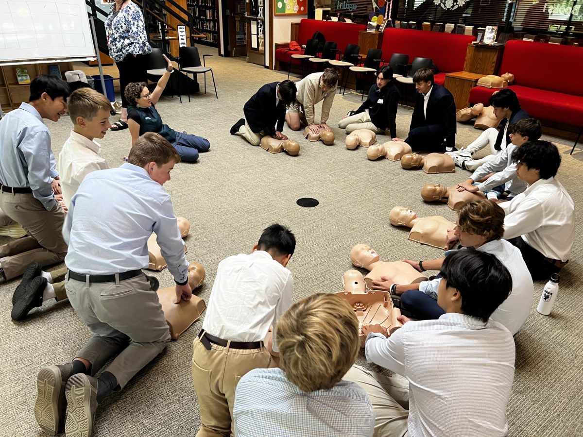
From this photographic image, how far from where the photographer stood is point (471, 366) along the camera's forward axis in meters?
1.25

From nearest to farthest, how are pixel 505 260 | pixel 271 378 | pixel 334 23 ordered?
pixel 271 378 < pixel 505 260 < pixel 334 23

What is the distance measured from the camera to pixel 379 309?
2076 millimetres

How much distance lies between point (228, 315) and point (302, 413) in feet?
1.65

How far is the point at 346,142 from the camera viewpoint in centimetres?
481

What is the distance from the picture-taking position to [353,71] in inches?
278

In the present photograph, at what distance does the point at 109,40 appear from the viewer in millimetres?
5695

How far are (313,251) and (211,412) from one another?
1.55 m

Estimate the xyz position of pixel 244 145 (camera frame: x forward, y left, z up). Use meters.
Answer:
(4.88, 0.57, 0.89)

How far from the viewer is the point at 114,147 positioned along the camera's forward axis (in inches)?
181

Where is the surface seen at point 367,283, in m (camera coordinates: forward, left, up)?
(2.43, -0.46, -0.39)

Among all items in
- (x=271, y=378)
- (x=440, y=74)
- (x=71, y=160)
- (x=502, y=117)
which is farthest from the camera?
(x=440, y=74)

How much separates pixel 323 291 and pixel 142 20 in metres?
5.22

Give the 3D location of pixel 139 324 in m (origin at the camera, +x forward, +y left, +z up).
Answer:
(1.81, 0.69, -0.48)

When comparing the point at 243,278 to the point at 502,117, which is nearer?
the point at 243,278

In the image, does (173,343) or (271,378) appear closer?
(271,378)

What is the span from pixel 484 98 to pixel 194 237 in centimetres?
470

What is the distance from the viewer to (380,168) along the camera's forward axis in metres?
4.35

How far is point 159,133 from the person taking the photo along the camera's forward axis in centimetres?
409

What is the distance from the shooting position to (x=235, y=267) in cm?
152

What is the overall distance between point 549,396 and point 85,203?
7.37 feet

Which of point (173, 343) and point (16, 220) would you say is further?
point (16, 220)

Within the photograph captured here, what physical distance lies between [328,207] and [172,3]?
542cm
